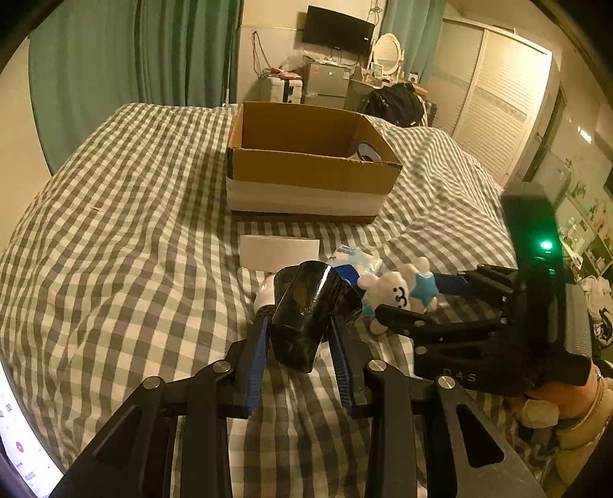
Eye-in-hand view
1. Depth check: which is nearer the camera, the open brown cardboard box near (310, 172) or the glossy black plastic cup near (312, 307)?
The glossy black plastic cup.
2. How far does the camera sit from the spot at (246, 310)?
7.4 in.
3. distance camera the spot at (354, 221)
12.9 in.
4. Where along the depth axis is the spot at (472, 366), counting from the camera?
3.5 in.
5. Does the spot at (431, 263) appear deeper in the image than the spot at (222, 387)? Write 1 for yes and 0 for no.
1
